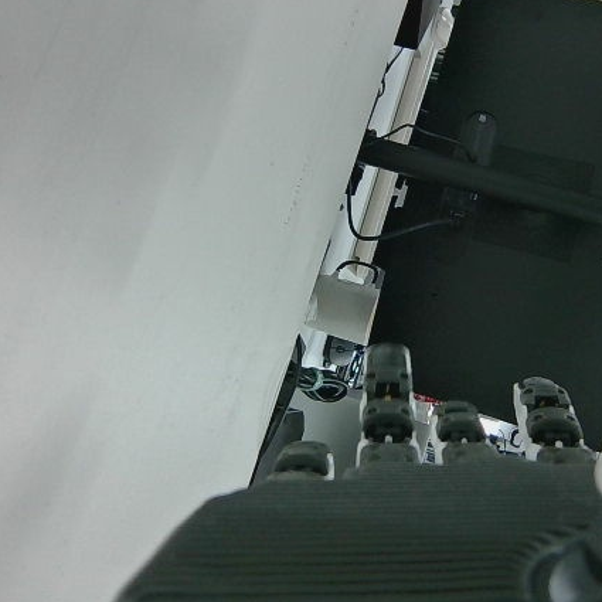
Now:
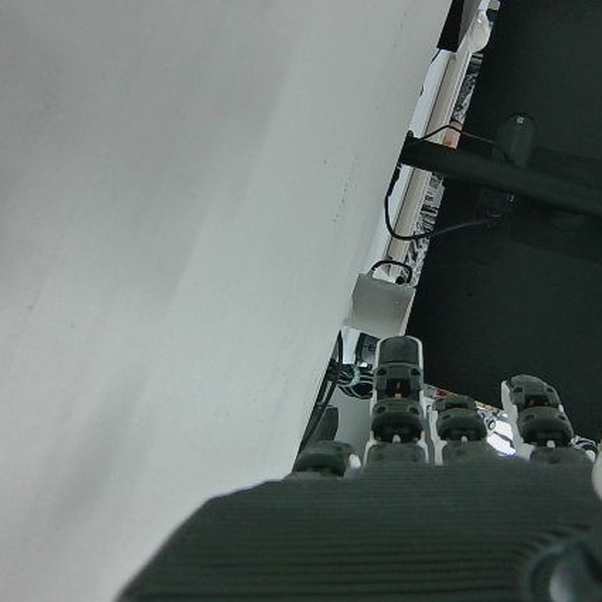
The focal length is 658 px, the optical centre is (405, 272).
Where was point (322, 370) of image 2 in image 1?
[280, 374]
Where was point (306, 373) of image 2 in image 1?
[262, 378]
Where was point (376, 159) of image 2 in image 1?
[330, 158]
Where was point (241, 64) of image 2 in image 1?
[170, 61]
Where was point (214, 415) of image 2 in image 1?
[157, 427]
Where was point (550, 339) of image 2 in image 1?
[515, 338]
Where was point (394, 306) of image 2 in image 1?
[360, 307]
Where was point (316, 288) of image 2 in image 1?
[269, 291]
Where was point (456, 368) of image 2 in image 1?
[426, 368]
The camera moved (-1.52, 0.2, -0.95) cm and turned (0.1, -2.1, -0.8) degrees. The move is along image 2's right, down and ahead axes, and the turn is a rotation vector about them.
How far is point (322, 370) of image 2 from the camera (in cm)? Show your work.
In image 1: (280, 374)
Lens distortion: small
With the camera's turn undone = (280, 374) rotated by (-0.1, 2.1, 0.8) degrees = (303, 373)
Disparity in x = 303 − 322 = -19 px
Pixels from centre = 303 − 405 = -102 px
Depth = (focal length × move right − pixels from centre × move ahead) / disparity = (658 × (-1.52) − (-102) × (-0.95)) / (-19) = (-1000.16 − 96.9) / (-19) = -1097.06 / (-19) = 57.7 cm
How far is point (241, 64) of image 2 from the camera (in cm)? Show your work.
In image 1: (170, 61)
Lens distortion: small
With the camera's turn undone = (170, 61) rotated by (-0.1, 2.1, 0.8) degrees = (200, 62)
Disparity in x = 200 − 241 = -41 px
Pixels from centre = 200 − 405 = -205 px
Depth = (focal length × move right − pixels from centre × move ahead) / disparity = (658 × (-1.52) − (-205) × (-0.95)) / (-41) = (-1000.16 − 194.75) / (-41) = -1194.91 / (-41) = 29.1 cm
